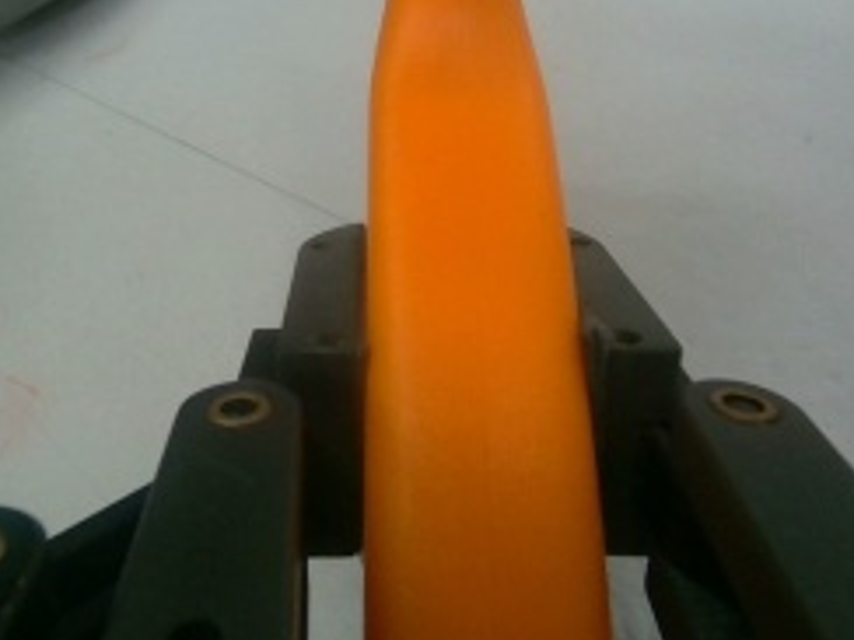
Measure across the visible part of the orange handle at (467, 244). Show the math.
Actual size ≈ 2.3 cm
Endpoints: (369, 244), (568, 244)
Size in the image = 568 − 369 = 199 px
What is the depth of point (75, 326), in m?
0.22
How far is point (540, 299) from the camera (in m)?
0.08
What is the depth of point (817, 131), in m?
0.16
